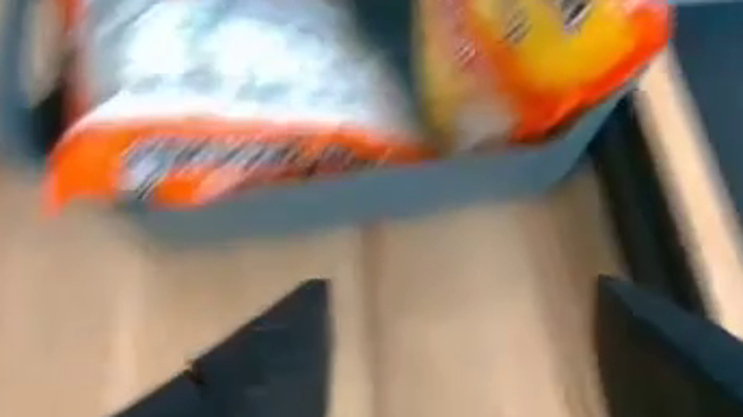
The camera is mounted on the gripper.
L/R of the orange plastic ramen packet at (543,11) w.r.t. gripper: Right
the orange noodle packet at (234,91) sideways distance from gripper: 6 cm left
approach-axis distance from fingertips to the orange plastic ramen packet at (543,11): 11 cm
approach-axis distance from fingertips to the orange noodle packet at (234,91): 11 cm
